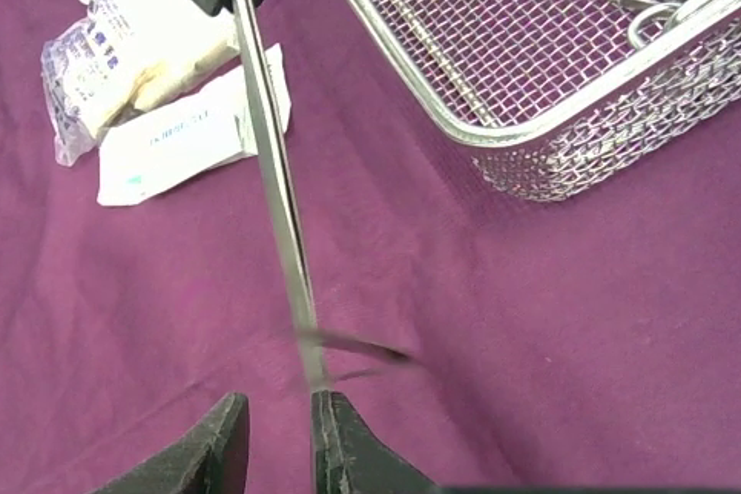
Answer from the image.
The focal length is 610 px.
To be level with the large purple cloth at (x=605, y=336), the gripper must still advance 5 centimeters.
